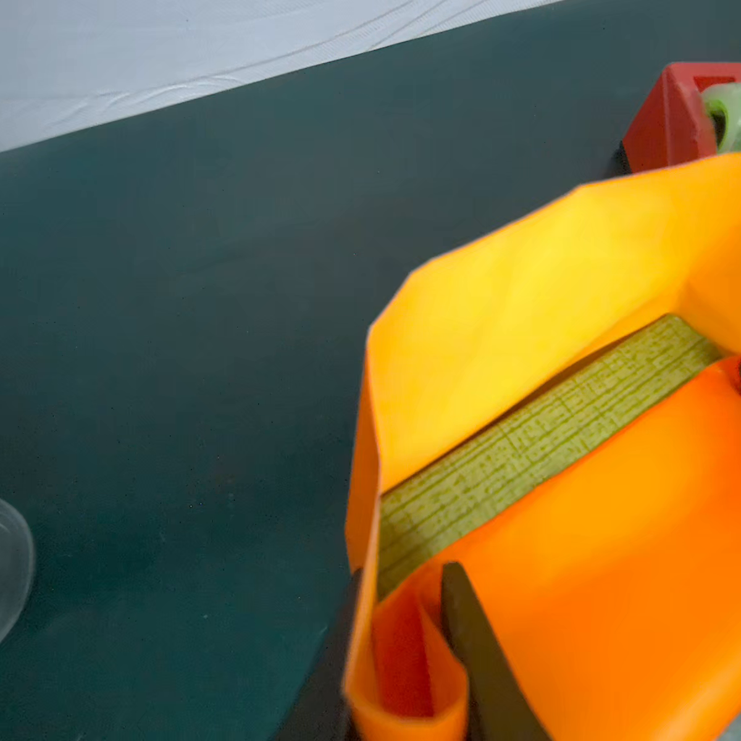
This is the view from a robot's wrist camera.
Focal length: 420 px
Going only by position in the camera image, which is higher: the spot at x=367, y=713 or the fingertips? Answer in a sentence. The fingertips are higher in the camera image.
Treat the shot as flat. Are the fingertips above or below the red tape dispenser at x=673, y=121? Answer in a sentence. The fingertips appear below the red tape dispenser at x=673, y=121 in the shot.
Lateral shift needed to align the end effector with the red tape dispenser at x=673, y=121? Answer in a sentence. Lining my fingers up with the red tape dispenser at x=673, y=121 takes a sideways move of 186 millimeters right.
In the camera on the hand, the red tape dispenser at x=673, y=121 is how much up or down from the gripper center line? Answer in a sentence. The tool-frame vertical offset from the gripper line to the red tape dispenser at x=673, y=121 comes out to 98 millimeters up.
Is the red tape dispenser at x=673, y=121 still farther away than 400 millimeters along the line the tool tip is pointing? No
